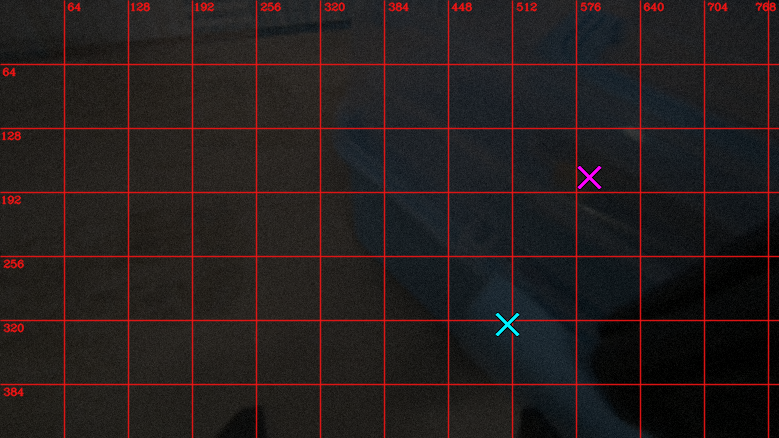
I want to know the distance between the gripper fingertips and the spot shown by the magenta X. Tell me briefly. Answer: About 3.4 inches straight-line.
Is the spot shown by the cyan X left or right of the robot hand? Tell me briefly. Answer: Should be right.
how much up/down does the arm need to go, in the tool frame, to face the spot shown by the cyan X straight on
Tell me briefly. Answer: Target offset 1.1 inches up.
